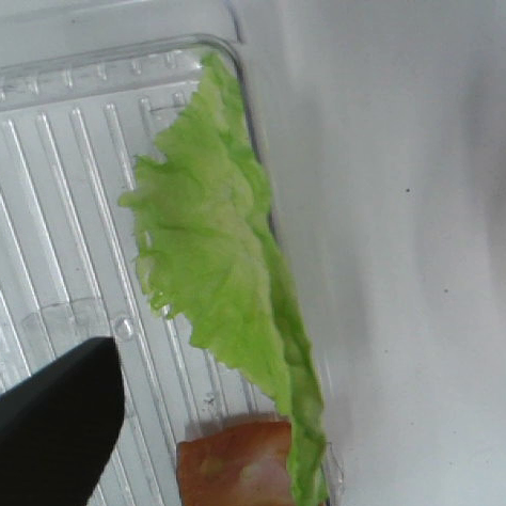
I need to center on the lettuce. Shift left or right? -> That's left.
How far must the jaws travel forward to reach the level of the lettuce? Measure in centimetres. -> The lettuce is 5.3 centimetres ahead.
